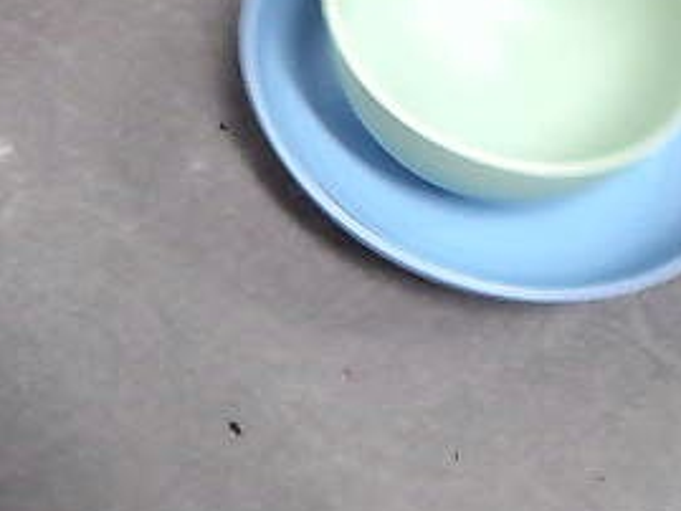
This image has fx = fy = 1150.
Q1. What's the distance to the surface at (112, 87) from the camera position?
[A] 141cm [B] 79cm [C] 252cm [D] 44cm
A1. D

Q2. Looking at this photo, what's the depth of the plate at (618, 228)?
[A] 43cm [B] 21cm
A2. A

Q3. Compute the depth of the bowl at (517, 24) in camera coordinates.
[A] 48cm [B] 100cm
A3. A

Q4. Estimate depth: the surface at (18, 183).
[A] 42cm [B] 23cm
A4. A

